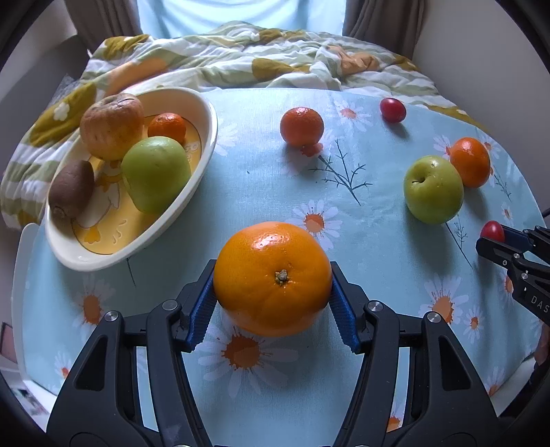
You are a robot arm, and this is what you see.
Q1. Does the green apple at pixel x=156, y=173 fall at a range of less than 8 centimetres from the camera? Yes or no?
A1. no

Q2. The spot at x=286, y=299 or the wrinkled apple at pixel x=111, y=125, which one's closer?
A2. the spot at x=286, y=299

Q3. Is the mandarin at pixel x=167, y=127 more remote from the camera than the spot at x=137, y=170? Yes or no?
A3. yes

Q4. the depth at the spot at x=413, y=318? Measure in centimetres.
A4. 6.6 centimetres

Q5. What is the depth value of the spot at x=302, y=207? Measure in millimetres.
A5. 157 millimetres

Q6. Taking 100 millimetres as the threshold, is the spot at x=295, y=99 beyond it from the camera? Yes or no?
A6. yes

